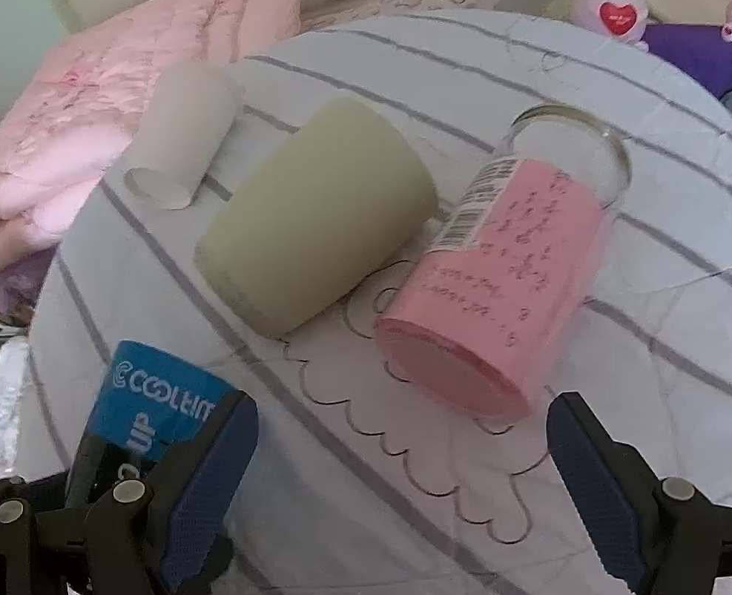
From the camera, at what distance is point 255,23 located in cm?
98.8

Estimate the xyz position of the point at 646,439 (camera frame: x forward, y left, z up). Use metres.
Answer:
(0.160, -0.116, -0.061)

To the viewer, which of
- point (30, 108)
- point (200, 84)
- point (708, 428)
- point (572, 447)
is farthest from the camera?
point (30, 108)

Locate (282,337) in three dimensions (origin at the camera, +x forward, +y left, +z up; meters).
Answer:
(0.228, 0.042, -0.020)

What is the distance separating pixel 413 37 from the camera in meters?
0.355

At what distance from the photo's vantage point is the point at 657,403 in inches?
6.54

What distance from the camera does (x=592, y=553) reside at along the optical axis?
143 mm

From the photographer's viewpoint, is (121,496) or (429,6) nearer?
(121,496)

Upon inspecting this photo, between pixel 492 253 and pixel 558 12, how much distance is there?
1.055 metres

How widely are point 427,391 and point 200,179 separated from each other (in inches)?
8.30

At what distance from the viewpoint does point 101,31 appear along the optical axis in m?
1.139

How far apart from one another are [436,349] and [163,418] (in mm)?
106

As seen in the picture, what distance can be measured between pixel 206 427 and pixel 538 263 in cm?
11.6

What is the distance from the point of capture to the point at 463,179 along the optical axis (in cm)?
25.6

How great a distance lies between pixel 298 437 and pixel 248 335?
6.3 centimetres

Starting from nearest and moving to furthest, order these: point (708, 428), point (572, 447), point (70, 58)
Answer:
point (572, 447), point (708, 428), point (70, 58)

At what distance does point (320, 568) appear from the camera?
0.165 m

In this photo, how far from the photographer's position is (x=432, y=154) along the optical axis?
0.893ft

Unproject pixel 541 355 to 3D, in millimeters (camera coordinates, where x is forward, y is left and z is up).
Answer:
(147, -59, -20)

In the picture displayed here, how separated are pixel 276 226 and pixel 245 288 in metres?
0.029

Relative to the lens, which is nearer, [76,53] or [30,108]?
[30,108]

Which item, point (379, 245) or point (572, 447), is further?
point (379, 245)

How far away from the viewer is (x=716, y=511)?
5.9 centimetres
